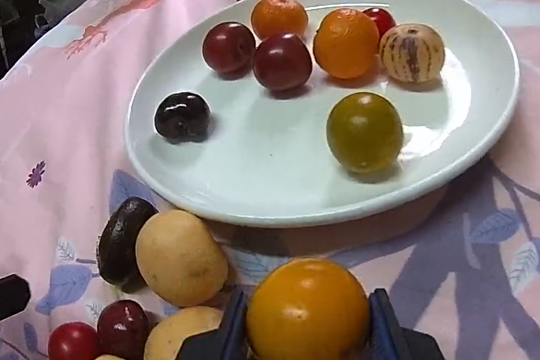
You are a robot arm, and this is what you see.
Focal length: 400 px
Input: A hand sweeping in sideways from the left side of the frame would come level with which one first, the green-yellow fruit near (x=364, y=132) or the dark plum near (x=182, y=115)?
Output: the dark plum
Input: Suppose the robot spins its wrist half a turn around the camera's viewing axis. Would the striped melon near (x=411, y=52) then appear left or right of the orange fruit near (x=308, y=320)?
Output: left
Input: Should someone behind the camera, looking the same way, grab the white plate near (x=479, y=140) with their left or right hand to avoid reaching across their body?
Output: right
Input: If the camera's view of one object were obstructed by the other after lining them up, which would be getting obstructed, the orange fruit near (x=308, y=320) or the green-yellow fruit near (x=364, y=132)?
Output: the green-yellow fruit
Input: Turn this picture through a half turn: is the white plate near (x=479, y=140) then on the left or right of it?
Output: left
